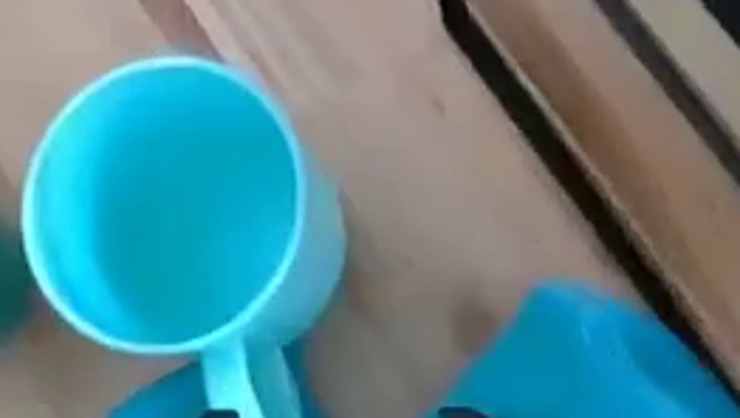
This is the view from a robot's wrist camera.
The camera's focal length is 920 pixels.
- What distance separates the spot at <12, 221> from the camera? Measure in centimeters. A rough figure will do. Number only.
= 37
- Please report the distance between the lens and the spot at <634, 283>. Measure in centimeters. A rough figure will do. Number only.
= 33
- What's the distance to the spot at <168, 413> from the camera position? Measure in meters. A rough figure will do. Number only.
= 0.31
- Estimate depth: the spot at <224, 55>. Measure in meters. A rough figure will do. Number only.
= 0.37
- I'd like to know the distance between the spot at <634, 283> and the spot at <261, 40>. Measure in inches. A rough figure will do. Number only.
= 7
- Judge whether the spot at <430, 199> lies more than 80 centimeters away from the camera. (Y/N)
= N.
